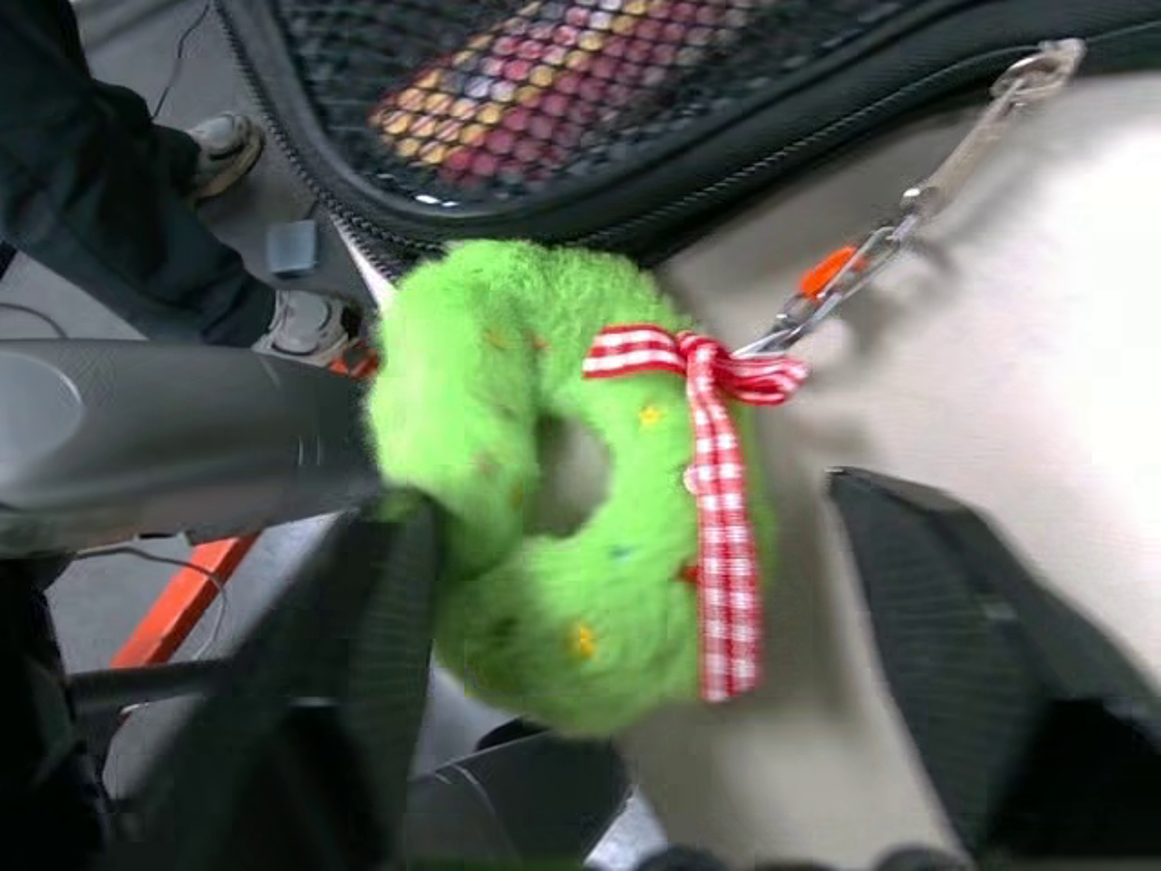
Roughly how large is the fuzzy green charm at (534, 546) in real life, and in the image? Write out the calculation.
Physical size: about 7.3 cm
Endpoints: (527, 244), (539, 721)
Apparent size = sqrt((539 - 527)^2 + (721 - 244)^2) = 477 px
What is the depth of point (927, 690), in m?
0.080
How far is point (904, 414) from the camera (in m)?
0.127
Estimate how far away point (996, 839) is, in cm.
6.9
